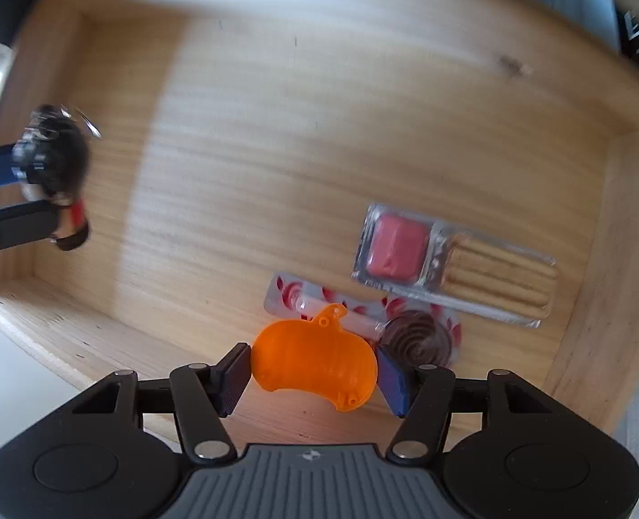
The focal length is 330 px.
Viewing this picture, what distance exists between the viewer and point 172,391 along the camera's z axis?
76 millimetres

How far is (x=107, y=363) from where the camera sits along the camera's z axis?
0.510 ft

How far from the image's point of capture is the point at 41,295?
183mm

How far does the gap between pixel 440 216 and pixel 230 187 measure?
0.12m

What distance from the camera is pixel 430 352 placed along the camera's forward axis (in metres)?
0.17

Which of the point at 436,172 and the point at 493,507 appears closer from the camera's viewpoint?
the point at 493,507

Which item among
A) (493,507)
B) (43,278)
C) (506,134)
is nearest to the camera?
(493,507)

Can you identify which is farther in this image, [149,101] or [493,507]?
[149,101]

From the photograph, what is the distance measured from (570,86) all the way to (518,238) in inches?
4.00

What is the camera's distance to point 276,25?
0.558 feet

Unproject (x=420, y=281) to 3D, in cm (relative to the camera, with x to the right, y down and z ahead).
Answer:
(5.3, 1.1, 17.2)

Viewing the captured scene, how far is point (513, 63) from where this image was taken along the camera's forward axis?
14.6cm

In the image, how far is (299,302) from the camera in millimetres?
184

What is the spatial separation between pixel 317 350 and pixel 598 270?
0.18 m

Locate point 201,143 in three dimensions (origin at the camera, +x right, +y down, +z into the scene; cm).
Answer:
(-7.1, -7.1, 18.7)

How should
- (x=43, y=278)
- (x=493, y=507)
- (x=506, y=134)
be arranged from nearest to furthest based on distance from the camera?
(x=493, y=507) → (x=506, y=134) → (x=43, y=278)

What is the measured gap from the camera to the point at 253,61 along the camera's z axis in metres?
0.18

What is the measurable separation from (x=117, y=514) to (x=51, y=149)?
0.388 feet

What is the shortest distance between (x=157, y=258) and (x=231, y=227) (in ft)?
0.18

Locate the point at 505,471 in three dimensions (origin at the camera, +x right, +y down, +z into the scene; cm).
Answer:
(3.5, 3.8, 4.5)

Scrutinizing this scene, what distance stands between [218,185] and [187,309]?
0.08 m

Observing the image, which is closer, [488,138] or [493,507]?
[493,507]

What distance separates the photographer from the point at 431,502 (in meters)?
0.04
